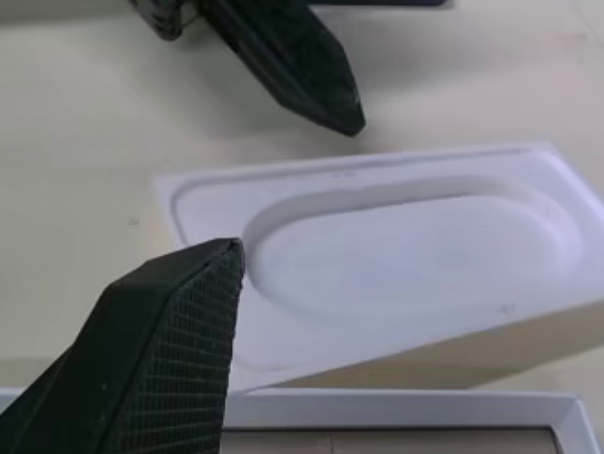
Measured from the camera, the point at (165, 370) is seven centimetres away.
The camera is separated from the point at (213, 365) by nine centimetres.
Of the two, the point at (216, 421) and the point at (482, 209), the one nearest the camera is the point at (216, 421).
